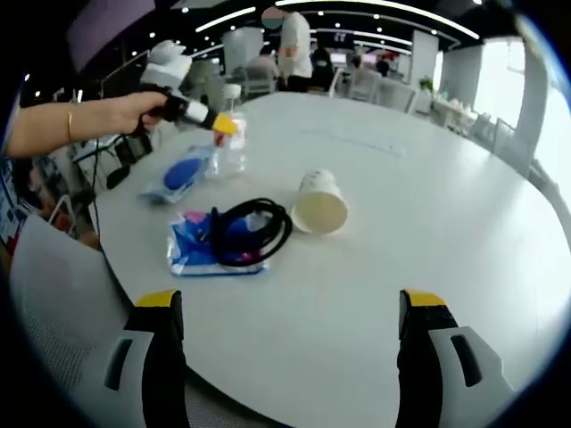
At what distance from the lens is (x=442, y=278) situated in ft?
0.602

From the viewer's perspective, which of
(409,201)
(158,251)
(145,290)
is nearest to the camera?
(145,290)

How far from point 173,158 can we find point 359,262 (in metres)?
0.508

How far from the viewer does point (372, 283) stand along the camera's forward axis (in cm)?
19.6

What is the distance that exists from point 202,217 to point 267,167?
16.8cm

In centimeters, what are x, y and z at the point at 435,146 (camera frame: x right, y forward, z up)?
(51.1, 48.4, 22.4)

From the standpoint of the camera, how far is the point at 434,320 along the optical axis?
58 mm

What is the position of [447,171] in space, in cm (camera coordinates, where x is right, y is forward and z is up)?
(43.0, 37.2, 10.7)

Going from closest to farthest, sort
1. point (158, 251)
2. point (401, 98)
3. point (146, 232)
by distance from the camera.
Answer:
point (158, 251) → point (146, 232) → point (401, 98)

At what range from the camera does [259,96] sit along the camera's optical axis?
2.623 m

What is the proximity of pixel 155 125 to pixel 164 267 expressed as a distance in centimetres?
20.9

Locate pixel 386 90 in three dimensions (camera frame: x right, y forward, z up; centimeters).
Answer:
(75.8, 110.5, 93.4)

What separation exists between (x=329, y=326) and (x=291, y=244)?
114mm

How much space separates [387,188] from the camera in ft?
1.042

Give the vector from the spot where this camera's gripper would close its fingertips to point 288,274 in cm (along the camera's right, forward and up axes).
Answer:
(-1.2, 8.4, -1.8)

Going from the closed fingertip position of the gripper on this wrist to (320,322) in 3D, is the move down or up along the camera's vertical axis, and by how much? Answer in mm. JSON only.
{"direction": "down", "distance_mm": 60}

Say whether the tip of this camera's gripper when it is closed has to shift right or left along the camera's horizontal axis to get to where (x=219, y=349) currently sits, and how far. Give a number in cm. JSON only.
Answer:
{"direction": "left", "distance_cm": 8.2}

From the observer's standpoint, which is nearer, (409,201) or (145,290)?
(145,290)

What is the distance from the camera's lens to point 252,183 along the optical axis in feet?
1.105

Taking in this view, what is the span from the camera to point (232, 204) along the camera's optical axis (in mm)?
298

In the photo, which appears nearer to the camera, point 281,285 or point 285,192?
point 281,285

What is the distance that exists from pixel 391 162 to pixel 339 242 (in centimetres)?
27.3

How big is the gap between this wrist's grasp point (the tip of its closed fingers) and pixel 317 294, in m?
0.077

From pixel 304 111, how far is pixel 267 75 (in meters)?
2.357

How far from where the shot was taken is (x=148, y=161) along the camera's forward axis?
44.8 cm

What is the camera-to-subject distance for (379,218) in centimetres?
26.8
